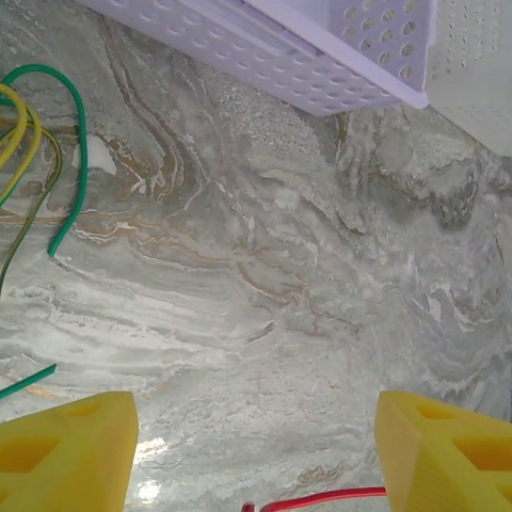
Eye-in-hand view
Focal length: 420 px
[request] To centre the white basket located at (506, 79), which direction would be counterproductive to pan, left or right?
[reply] left
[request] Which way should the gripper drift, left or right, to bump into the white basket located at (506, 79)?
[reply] right
